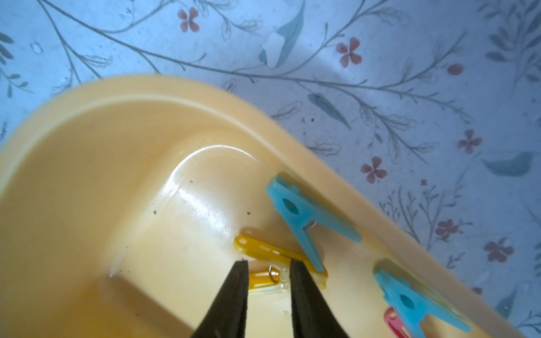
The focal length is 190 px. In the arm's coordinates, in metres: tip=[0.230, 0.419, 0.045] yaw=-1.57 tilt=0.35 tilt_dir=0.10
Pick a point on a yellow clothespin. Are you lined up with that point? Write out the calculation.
Yellow clothespin: at (269, 280)
Spot straight below the gripper: (270, 252)
Offset right in the image ≈ -0.001 m
Offset up in the image ≈ -0.018 m
Image right, in the arm's axes = (cos(yaw), sin(yaw)) = (cos(-1.57), sin(-1.57)) = (0.001, -1.000)
Image up, in the arm's axes = (-sin(yaw), cos(yaw)) = (1.000, 0.001)
Move = offset right × image right + offset up × image up = -0.001 × (0.001, -1.000) + (-0.018) × (1.000, 0.001) = (-0.018, 0.001) m
New position = tip + move = (0.230, 0.419) + (-0.018, 0.001) = (0.212, 0.420) m
Distance to move = √((-0.018)² + 0.001²) = 0.018 m
Lined up (within 0.02 m)? 0.018 < 0.02, so yes
